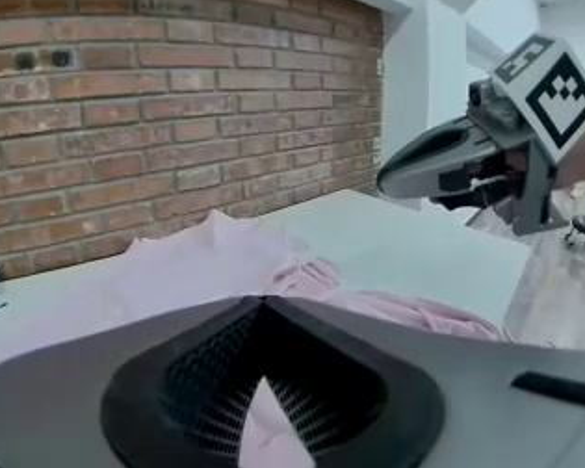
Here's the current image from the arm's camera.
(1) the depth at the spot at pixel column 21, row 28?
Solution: Approx. 10.4 inches.
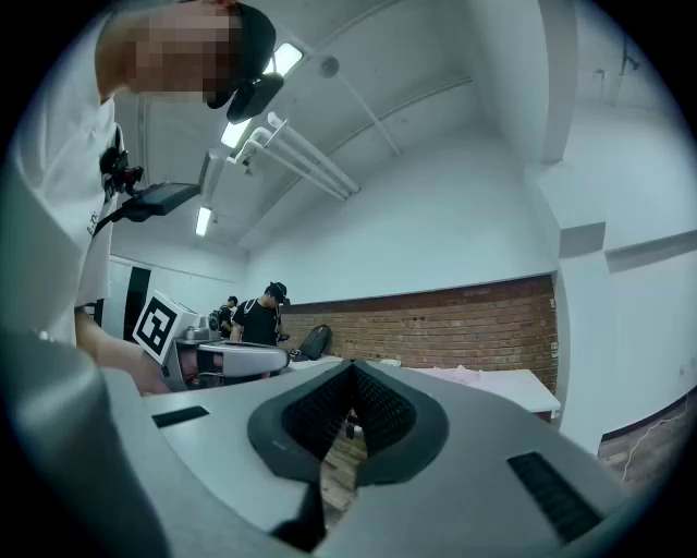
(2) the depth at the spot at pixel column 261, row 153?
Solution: Approx. 62.8 inches.
